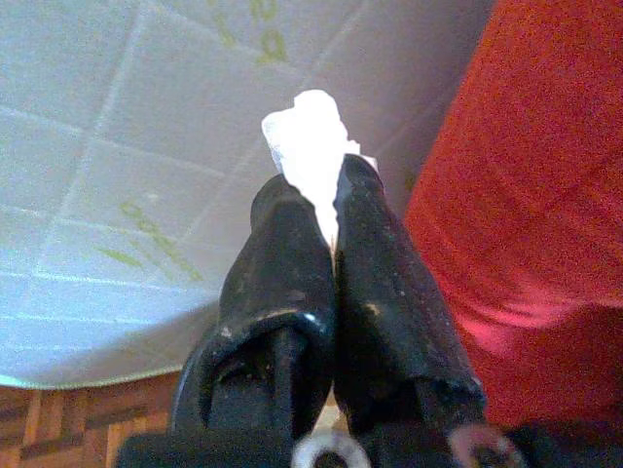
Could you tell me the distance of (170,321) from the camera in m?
0.571

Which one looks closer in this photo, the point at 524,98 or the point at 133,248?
the point at 524,98

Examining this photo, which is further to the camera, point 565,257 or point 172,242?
point 172,242

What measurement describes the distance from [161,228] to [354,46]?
24.5cm

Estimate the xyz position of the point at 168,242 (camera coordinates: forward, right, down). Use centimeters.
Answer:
(40.5, -14.3, 1.5)

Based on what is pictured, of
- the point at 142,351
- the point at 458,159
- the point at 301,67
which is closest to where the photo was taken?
the point at 458,159

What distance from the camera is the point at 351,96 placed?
0.946ft

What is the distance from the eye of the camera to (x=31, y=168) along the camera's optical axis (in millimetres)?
294

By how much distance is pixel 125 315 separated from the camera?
0.530 metres

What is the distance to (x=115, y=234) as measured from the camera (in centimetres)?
37.9

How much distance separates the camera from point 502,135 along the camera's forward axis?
176mm

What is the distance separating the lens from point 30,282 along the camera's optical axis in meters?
0.425

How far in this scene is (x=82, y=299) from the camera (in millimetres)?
474

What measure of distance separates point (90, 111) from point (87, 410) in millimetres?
764

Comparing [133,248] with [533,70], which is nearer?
[533,70]

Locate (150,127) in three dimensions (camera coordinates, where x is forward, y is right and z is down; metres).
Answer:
(0.282, -0.113, -0.072)

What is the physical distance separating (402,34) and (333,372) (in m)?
0.250

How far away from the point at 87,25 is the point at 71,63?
2.8 centimetres

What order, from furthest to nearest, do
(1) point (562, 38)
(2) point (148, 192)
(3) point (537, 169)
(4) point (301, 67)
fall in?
(2) point (148, 192) → (4) point (301, 67) → (3) point (537, 169) → (1) point (562, 38)

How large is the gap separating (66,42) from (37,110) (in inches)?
2.30

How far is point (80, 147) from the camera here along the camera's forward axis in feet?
0.938

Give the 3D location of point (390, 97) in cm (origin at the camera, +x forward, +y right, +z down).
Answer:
(29.6, 6.2, -9.8)

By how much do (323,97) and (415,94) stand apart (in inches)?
9.13
